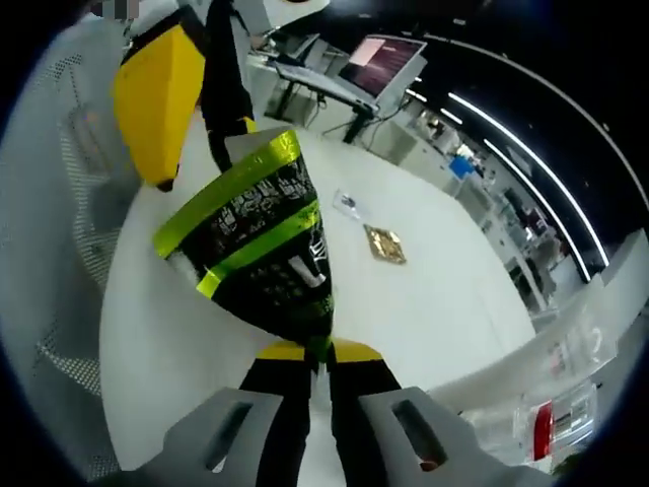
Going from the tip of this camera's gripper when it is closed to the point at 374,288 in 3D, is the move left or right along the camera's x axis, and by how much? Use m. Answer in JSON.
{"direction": "right", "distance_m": 0.048}

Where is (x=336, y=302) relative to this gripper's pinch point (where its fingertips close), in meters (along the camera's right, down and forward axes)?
(0.003, -0.002, 0.065)

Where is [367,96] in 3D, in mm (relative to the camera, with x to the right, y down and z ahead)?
(124, -393, 466)

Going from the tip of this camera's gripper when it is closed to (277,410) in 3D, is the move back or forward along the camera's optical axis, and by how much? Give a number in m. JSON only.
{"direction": "back", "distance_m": 0.077}

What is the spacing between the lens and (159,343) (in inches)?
3.98

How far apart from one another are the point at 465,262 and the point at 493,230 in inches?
76.03

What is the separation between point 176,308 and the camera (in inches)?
4.84

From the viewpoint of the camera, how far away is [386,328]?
0.657 feet

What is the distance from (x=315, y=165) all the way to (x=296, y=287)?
0.33 metres

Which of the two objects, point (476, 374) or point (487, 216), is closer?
point (476, 374)

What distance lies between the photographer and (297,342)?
9.2 cm

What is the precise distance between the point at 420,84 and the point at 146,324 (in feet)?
19.25

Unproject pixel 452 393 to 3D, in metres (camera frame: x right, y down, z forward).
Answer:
(0.157, 0.177, 0.174)

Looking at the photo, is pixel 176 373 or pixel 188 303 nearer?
pixel 176 373

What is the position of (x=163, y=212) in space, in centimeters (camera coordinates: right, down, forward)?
(-14.9, -3.0, 16.3)

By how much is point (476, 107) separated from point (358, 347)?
18.710 feet

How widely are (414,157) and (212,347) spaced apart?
303.4 centimetres

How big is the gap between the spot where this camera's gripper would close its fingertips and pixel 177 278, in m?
0.12

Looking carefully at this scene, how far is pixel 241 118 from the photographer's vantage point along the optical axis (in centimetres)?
9.7

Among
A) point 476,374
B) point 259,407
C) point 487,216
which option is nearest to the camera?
point 259,407

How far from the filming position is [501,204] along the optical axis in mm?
3601

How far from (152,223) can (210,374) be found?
138 mm

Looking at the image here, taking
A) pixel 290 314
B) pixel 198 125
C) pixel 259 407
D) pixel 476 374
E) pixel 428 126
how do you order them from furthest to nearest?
pixel 428 126
pixel 198 125
pixel 476 374
pixel 290 314
pixel 259 407

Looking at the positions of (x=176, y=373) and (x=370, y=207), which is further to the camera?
(x=370, y=207)

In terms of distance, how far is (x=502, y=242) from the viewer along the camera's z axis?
160.3 cm

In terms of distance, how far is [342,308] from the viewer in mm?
192

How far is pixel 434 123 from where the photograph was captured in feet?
12.60
